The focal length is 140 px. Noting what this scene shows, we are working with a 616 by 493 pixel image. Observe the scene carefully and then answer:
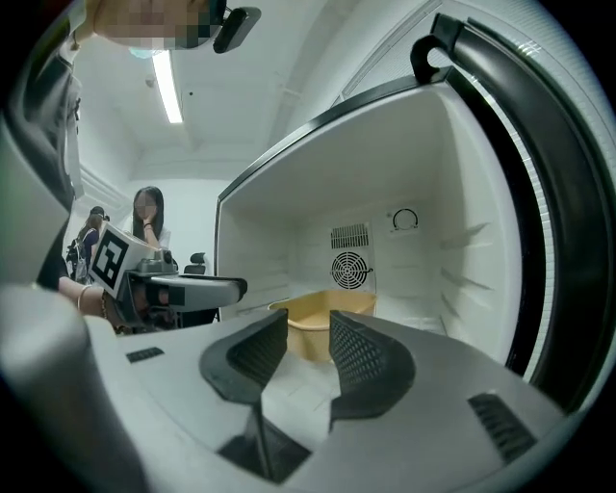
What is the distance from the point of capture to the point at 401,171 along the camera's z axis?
0.522ft

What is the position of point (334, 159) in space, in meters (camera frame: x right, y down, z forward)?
(0.031, -0.099, 0.156)

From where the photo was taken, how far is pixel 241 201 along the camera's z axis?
262 mm

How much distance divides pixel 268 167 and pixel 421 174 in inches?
7.98

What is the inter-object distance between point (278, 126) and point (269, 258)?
108.10 inches

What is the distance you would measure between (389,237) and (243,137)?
308.5 centimetres

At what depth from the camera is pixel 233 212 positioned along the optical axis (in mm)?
292

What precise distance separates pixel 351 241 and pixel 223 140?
318.0 centimetres

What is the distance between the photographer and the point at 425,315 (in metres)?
0.202

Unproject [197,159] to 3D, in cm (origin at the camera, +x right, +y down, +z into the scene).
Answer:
(-198.6, -151.2, 202.3)

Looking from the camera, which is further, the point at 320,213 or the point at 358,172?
the point at 320,213

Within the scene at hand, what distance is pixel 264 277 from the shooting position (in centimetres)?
34.1

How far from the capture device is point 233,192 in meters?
0.238

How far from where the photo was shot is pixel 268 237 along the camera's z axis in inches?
14.07

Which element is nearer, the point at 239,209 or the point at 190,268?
the point at 239,209

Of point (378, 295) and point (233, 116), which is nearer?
point (378, 295)

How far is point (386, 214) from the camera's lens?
26.8 cm
